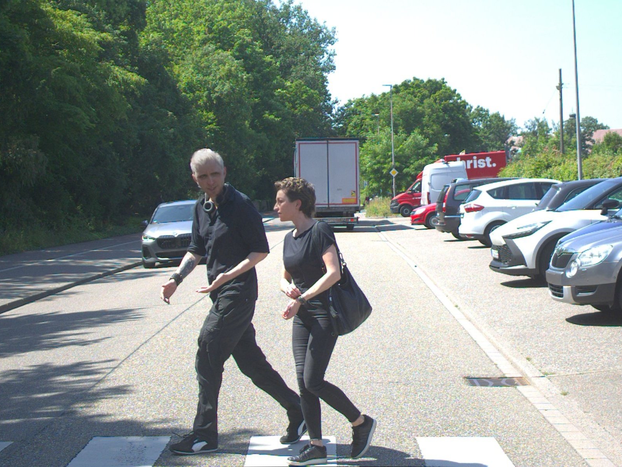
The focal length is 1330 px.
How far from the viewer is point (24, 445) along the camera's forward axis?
27.7 ft

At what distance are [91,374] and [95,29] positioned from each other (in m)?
38.8

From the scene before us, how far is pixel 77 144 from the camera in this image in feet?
157

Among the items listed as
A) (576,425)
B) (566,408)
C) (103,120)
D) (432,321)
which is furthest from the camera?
(103,120)

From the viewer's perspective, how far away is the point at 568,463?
774 centimetres

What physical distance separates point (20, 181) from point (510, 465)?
37549 mm

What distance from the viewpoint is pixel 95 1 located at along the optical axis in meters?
57.4

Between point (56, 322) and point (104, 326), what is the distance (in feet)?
4.79

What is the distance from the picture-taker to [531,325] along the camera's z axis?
15094 mm

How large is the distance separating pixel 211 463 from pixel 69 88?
40982 mm

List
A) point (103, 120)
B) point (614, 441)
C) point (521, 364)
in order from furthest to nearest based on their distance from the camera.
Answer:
point (103, 120) > point (521, 364) > point (614, 441)

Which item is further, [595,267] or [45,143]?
[45,143]

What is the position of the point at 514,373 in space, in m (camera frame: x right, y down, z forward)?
(1.79, 1.22, 11.72)

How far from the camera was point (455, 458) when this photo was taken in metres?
7.91

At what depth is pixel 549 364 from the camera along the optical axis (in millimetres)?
11939

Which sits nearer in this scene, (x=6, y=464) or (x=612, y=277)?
(x=6, y=464)

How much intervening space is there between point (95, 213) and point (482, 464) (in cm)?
4554

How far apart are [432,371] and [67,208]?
124 ft

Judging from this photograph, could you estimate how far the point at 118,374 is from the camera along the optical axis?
11.8 m

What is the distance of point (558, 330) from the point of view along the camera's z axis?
47.5ft

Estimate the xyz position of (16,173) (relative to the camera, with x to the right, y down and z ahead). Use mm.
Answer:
(-9368, -1898, 42559)

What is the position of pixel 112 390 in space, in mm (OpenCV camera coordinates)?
(-1594, 1253, 10717)

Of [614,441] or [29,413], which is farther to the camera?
[29,413]
